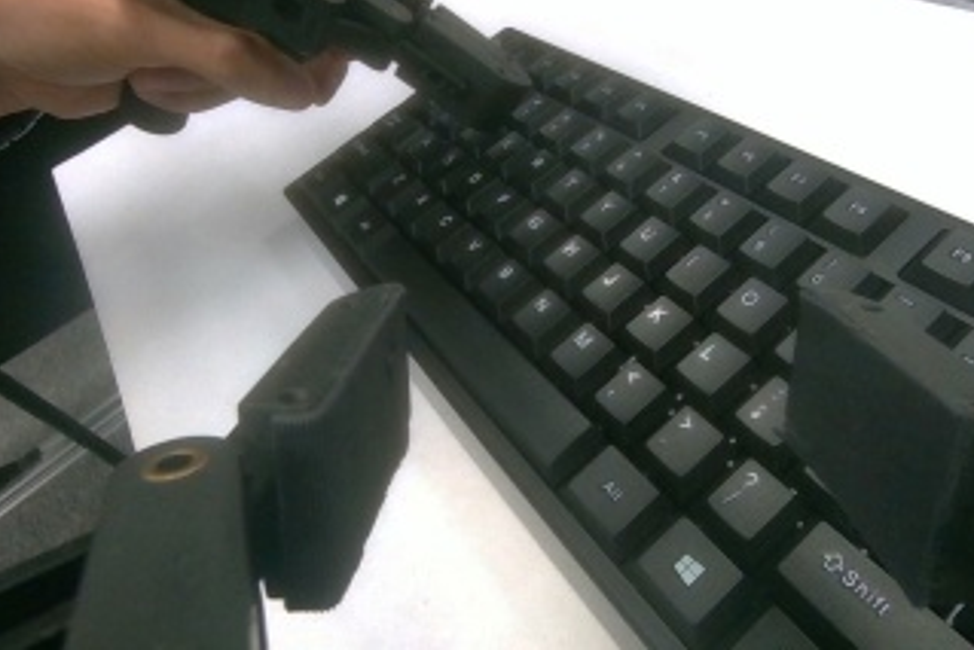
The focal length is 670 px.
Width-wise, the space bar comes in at 17 mm.
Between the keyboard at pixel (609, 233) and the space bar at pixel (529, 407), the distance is 60 mm.
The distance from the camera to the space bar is 173 mm.
